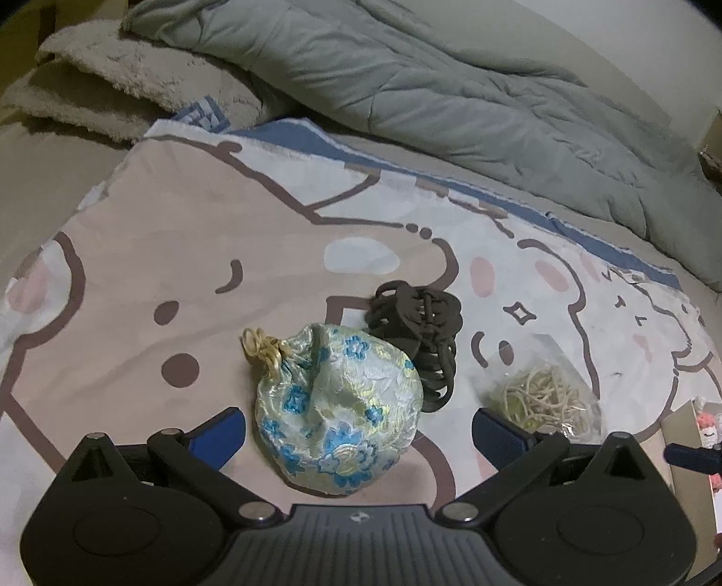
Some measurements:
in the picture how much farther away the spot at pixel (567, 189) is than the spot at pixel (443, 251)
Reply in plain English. Something like 0.236 m.
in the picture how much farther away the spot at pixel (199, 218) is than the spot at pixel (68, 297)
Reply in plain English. Something like 0.091 m.
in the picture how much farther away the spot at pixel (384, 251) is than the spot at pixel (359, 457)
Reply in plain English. Something like 0.150 m.
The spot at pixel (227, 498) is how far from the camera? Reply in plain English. Looks like 0.060 m.
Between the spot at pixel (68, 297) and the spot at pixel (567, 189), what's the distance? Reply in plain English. Close to 0.739 m.
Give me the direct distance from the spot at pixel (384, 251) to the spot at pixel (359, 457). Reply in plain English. Close to 0.191 m.
